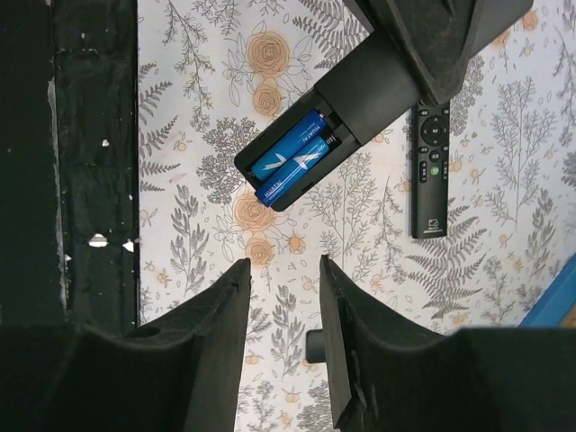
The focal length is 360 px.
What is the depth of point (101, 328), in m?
0.346
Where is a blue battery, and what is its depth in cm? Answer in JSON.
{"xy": [312, 123], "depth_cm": 16.7}
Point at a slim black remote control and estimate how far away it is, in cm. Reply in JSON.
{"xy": [430, 121], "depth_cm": 34.9}
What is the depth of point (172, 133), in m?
0.322
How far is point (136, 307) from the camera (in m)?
0.349
